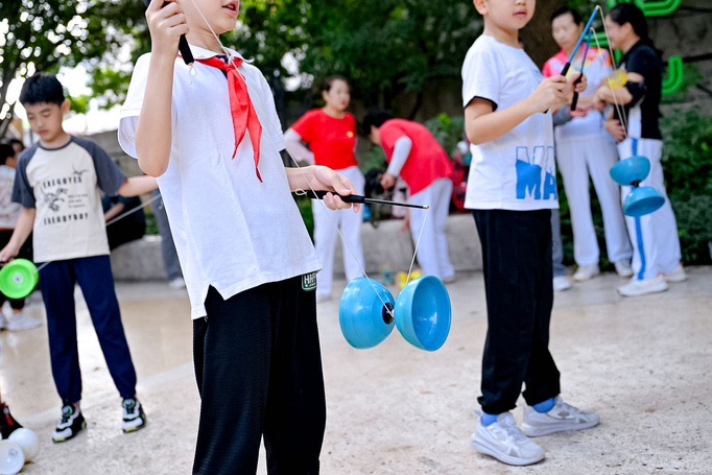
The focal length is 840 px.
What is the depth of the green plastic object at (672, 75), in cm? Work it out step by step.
Edge pixels: (678, 56), (669, 95)
Actual size: about 33.6 cm
Size in pixels = sqrt((678 - 669)^2 + (95 - 56)^2) = 40 px
Distance from the camera = focal length * actual size / size in pixels = 840 * 33.6 / 40 = 705.6 cm
